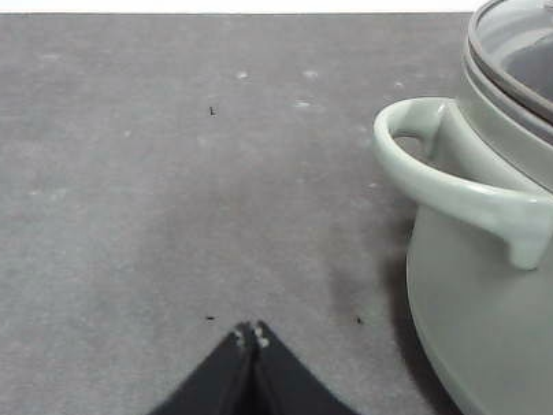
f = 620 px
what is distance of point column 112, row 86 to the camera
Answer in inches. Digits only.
21.5
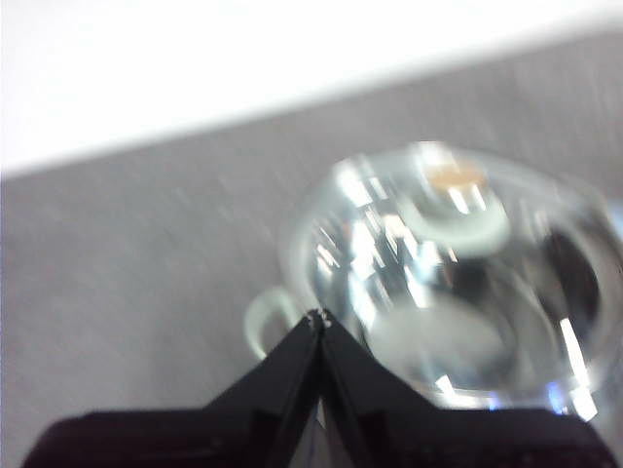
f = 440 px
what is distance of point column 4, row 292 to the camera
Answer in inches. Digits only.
20.2
